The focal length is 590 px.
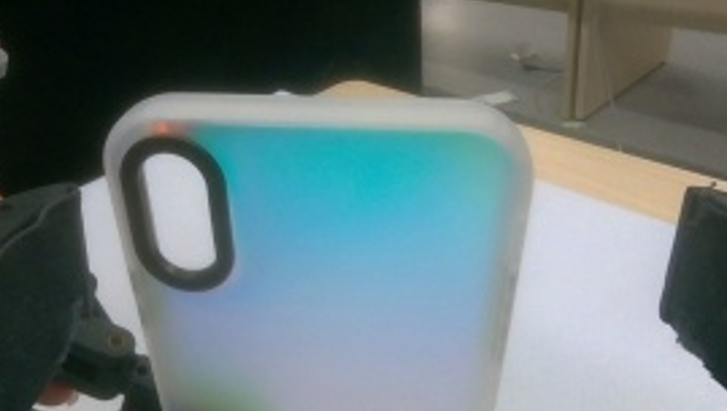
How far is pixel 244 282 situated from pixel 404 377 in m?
0.033

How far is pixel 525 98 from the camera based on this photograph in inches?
77.00

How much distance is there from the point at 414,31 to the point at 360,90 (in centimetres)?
86.0

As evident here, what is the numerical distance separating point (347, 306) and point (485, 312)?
22mm

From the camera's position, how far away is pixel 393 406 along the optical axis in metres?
0.109

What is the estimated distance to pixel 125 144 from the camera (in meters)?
0.082

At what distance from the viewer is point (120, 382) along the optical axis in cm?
15.2

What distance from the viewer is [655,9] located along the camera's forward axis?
1.497m

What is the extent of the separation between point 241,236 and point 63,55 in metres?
0.927

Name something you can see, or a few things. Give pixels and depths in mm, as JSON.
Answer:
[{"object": "case", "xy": [341, 298], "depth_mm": 95}]

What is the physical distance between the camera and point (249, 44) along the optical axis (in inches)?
50.15

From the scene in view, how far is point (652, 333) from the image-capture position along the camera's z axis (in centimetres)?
30.8

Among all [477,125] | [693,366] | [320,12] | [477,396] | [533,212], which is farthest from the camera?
[320,12]

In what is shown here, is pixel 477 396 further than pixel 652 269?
No

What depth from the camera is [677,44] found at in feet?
7.103

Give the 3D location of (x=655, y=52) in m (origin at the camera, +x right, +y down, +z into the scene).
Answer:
(0.962, -0.509, 1.982)

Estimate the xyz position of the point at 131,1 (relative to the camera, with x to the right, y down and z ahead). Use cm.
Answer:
(-40.2, -35.3, 96.6)

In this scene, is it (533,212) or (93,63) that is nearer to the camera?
(533,212)
